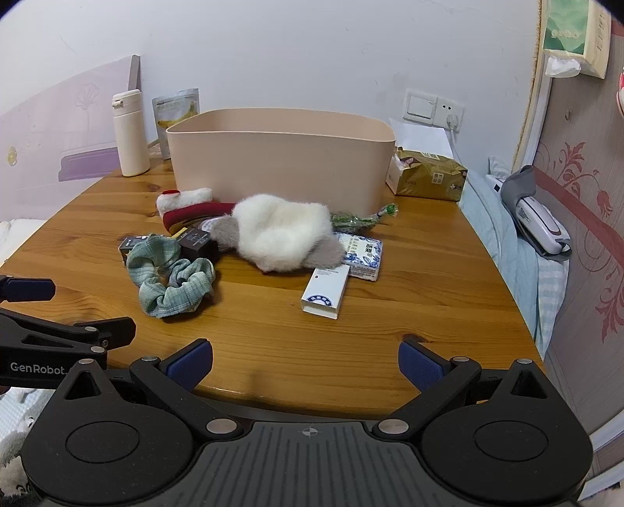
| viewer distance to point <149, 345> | 20.9 centimetres |
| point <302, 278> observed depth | 28.5 centimetres |
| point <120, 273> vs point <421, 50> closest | Point <120, 273> |
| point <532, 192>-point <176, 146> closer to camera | Point <176, 146> |
